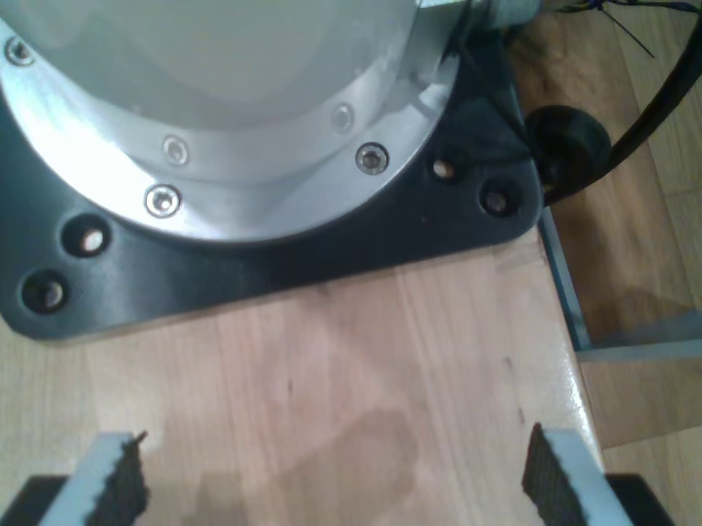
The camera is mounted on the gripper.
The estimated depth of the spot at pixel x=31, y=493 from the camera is 5 in.
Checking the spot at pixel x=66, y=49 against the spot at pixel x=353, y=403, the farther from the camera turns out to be the spot at pixel x=353, y=403.
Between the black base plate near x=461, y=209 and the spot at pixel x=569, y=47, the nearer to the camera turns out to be the black base plate near x=461, y=209.
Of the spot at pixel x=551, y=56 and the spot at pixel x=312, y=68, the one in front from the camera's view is the spot at pixel x=312, y=68.
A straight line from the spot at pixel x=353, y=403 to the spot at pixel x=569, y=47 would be 38 in long.
